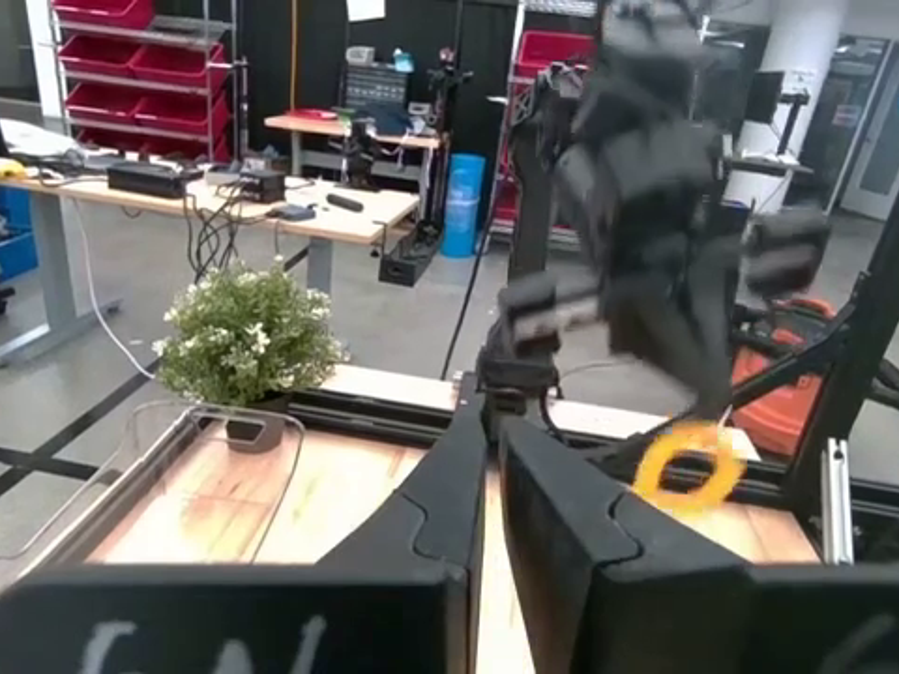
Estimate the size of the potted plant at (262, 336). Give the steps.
Actual span ~ 17.4 cm
Opposite edges: (175, 326), (339, 346)
Span in the image = sqrt((339 - 175)**2 + (346 - 326)**2) = 165 px
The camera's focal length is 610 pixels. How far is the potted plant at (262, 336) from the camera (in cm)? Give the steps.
Depth = focal length * actual span / span in the image = 610 * 17.4 / 165 = 64.3 cm
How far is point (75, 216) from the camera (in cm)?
265.7
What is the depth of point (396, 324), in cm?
317.5
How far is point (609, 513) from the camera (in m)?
0.069
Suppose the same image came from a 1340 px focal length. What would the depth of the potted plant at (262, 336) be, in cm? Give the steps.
Depth = focal length * actual span / span in the image = 1340 * 17.4 / 165 = 141.3 cm
